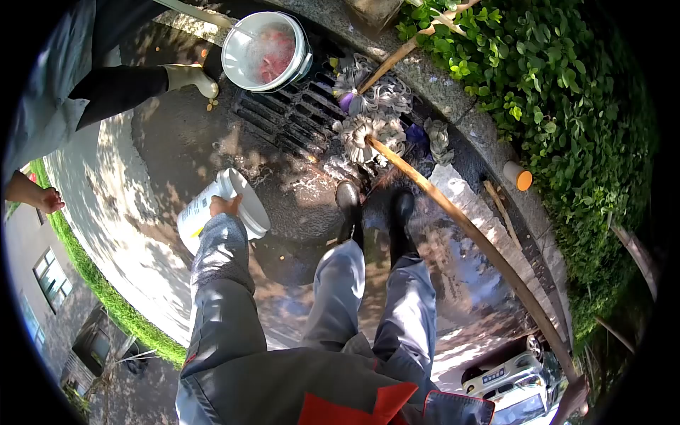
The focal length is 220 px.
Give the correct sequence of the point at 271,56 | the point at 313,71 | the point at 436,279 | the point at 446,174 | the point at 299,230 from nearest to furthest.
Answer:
the point at 271,56 < the point at 313,71 < the point at 446,174 < the point at 299,230 < the point at 436,279

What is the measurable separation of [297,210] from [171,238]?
1254 millimetres

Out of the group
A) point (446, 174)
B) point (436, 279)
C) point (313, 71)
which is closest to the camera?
point (313, 71)

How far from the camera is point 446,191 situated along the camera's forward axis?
92.8 centimetres

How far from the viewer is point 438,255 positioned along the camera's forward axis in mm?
1153

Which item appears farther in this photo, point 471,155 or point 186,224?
point 471,155

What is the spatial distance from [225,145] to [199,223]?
51.7 centimetres

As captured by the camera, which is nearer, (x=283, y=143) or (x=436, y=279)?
(x=283, y=143)

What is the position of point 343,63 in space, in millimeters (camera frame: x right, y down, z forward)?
(28, -549, 715)

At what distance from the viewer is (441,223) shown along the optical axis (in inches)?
41.61

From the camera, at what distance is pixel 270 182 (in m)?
1.02

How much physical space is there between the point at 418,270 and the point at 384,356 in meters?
0.32

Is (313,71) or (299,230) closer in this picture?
(313,71)

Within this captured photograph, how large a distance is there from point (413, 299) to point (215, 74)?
4.054 ft

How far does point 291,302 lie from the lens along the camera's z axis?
1.54m

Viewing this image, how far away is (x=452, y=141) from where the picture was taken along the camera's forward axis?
809mm

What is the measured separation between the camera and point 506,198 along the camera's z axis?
0.91 meters

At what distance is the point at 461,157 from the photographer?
837 mm

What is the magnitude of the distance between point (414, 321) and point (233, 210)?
23.01 inches

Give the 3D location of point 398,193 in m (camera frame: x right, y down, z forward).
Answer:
(0.280, -0.052, 0.947)

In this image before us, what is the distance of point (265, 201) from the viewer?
107.8 cm

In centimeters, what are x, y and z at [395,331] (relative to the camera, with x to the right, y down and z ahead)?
(16.7, 35.2, 51.6)

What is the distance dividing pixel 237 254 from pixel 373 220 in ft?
2.42
